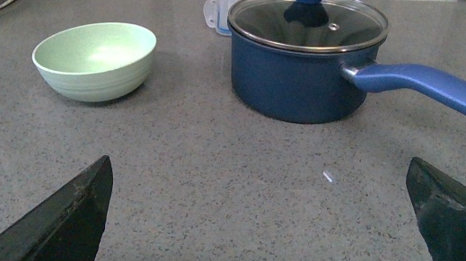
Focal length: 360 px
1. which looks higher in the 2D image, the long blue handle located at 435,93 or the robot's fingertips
the long blue handle located at 435,93
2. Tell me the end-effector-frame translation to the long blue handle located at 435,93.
14.1 cm right, then 6.1 cm down, then 13.9 cm forward
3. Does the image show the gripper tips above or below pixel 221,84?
below
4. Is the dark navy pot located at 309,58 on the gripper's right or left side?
right
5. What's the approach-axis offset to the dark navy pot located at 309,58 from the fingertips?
20.9 cm
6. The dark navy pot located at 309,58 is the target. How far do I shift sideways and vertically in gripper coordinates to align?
6.6 cm right, then 6.7 cm down
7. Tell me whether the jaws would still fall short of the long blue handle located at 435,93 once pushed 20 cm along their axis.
no
